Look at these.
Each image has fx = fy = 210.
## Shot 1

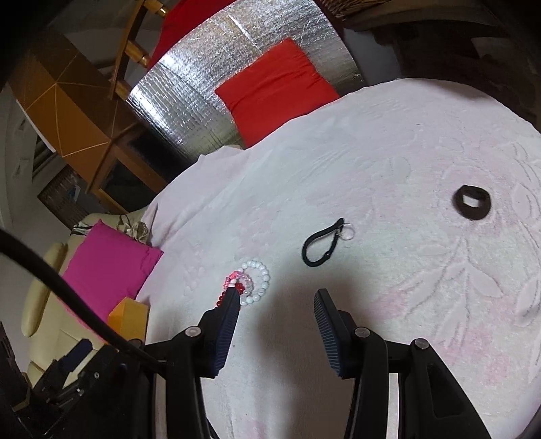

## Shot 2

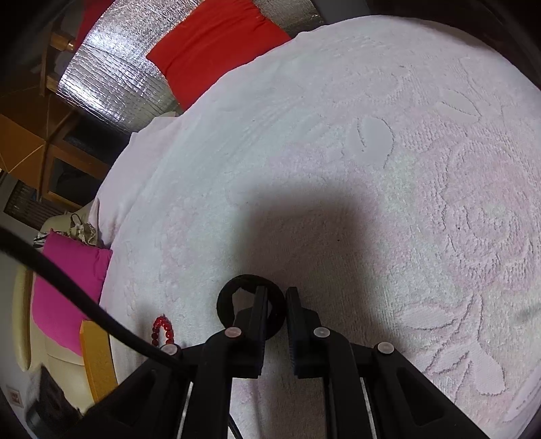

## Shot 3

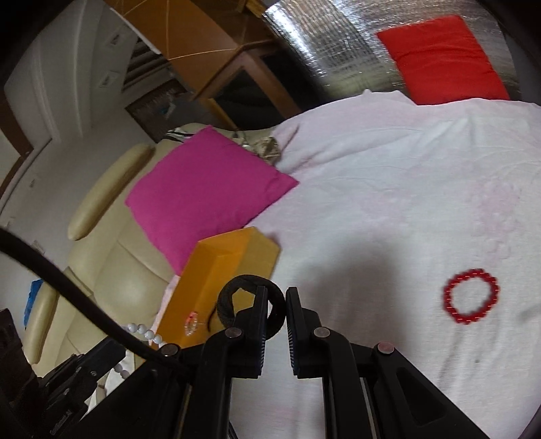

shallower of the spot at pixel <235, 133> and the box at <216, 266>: the box at <216, 266>
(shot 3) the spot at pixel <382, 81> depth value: 597 millimeters
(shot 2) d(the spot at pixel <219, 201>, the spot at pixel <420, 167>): 179 millimeters
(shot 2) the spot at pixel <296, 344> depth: 72 millimeters
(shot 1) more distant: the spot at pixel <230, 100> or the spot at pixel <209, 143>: the spot at pixel <209, 143>
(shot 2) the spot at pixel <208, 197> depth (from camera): 215 millimeters
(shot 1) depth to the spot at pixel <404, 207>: 196 millimeters
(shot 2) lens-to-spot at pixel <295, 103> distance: 193 millimeters
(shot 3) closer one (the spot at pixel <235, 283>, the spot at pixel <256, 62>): the spot at pixel <235, 283>
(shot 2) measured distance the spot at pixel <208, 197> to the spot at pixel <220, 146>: 79 millimeters
